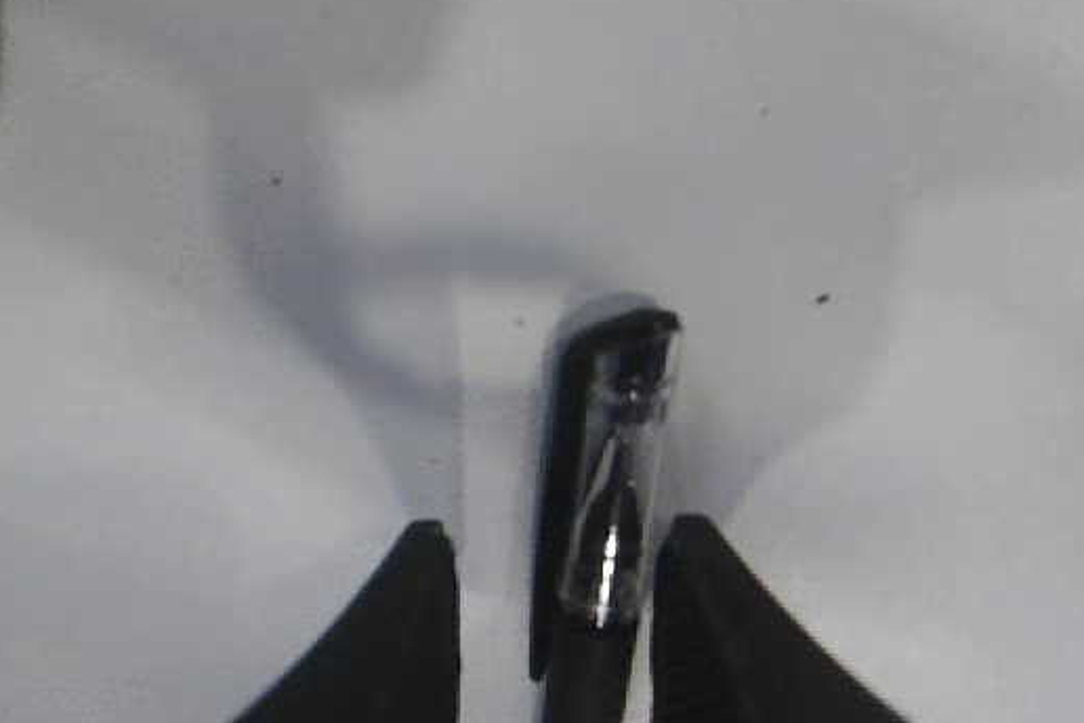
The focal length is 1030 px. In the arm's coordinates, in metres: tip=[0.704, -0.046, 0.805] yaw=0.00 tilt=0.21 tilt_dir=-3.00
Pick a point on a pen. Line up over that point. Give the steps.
Pen: pixel (608, 541)
Spot straight below the gripper: (547, 547)
Gap right in the image ≈ 0.007 m
Gap up in the image ≈ 0.002 m
Image right, in the arm's axes = (cos(yaw), sin(yaw)) = (cos(0.00), sin(0.00)) = (1.000, 0.000)
Image up, in the arm's axes = (-sin(yaw), cos(yaw)) = (0.000, 1.000)
Move = gap right · image right + gap up · image up = 0.007 · (1.000, 0.000) + 0.002 · (0.000, 1.000) = (0.007, 0.002) m
Target = tip + move = (0.704, -0.046) + (0.007, 0.002) = (0.711, -0.044) m
Distance to move = √(0.007² + 0.002²) = 0.007 m
Lined up before moving (within 0.02 m)? 0.007 < 0.02, so yes
